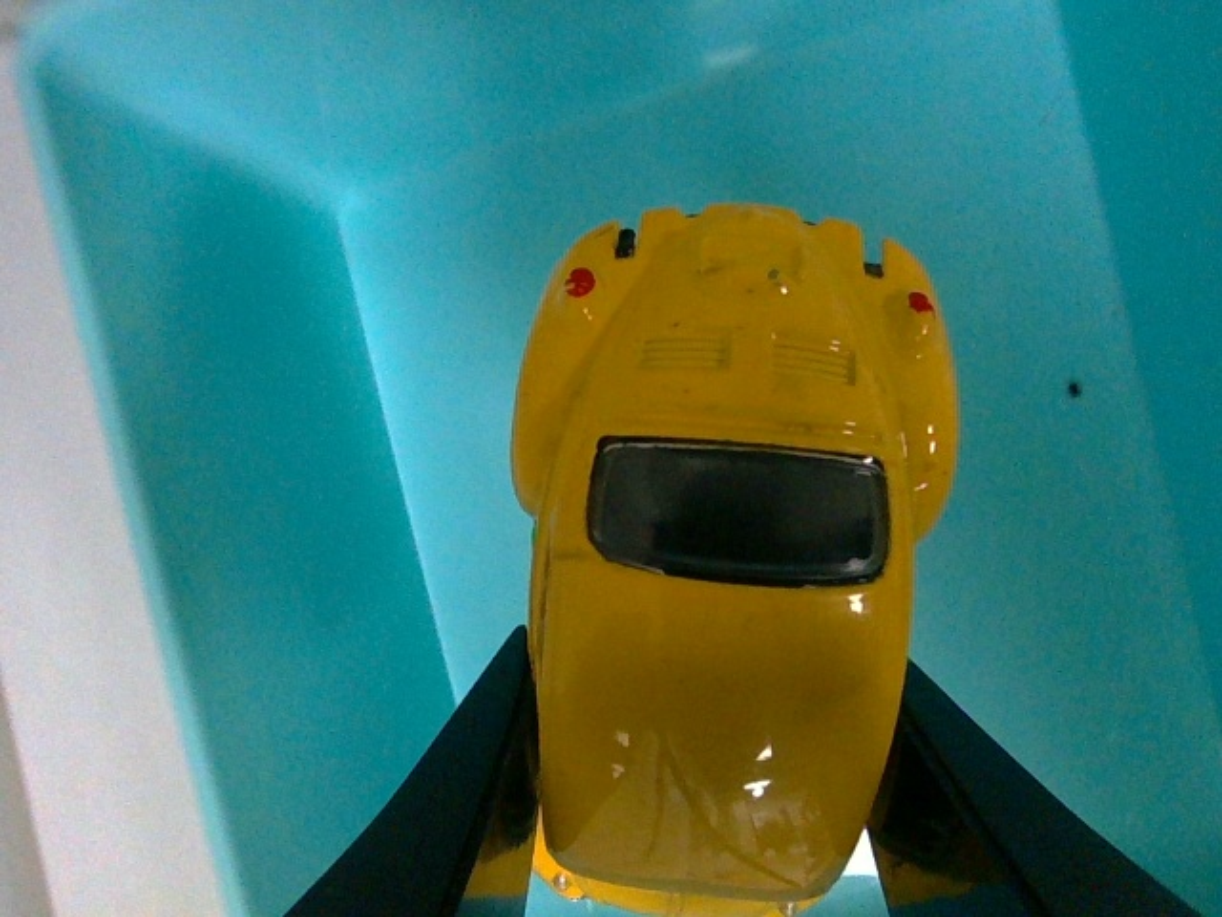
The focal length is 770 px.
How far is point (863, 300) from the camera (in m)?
0.077
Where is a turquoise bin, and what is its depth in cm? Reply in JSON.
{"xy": [319, 201], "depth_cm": 22.3}
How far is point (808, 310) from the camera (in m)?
0.073
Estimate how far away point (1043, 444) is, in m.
0.211
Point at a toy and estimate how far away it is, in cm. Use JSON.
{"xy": [736, 425], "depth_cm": 6.9}
